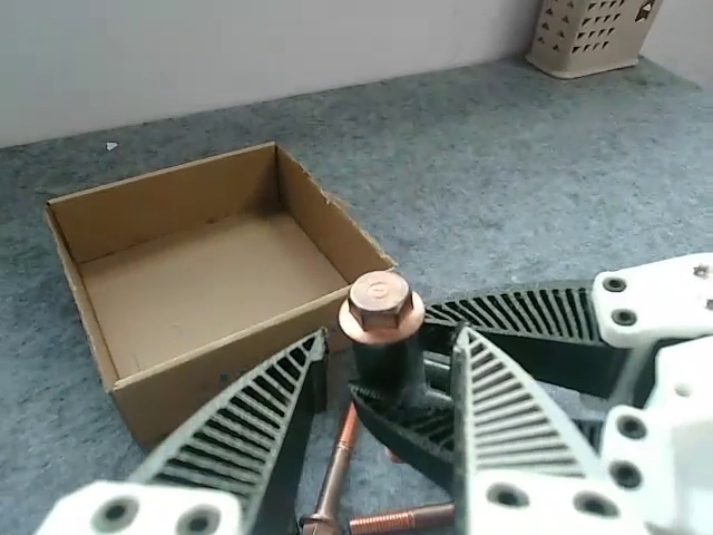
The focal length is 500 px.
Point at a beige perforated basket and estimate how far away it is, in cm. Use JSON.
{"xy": [584, 33], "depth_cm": 56.2}
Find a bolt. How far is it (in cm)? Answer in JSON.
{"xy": [380, 307], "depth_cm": 11.7}
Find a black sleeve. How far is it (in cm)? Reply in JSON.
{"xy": [389, 362], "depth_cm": 12.5}
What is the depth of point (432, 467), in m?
0.120
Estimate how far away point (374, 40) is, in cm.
52.2
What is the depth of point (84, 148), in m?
0.426
